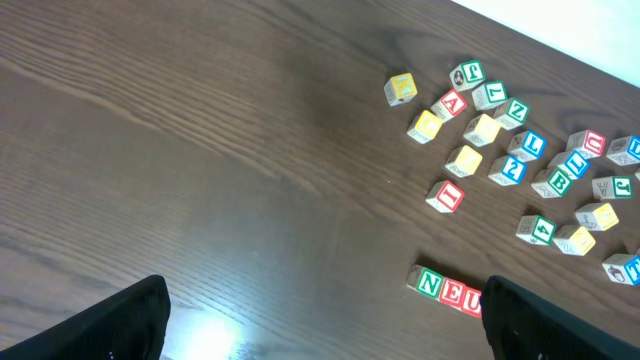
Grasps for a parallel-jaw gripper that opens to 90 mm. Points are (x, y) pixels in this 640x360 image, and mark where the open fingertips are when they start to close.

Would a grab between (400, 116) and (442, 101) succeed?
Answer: No

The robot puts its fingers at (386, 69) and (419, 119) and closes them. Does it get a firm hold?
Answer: No

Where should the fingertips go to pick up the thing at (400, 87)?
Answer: [[375, 99], [418, 86]]

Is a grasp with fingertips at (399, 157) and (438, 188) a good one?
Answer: No

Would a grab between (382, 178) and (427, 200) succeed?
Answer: No

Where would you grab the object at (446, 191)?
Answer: [[420, 183], [461, 211]]

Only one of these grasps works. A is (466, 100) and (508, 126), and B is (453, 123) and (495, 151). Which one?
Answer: B

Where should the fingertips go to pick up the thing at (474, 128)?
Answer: [[454, 124], [495, 149]]

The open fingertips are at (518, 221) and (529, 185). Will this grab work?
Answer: No

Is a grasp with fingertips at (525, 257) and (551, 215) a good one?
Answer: Yes

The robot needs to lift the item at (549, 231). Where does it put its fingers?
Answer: [[521, 247], [529, 209]]

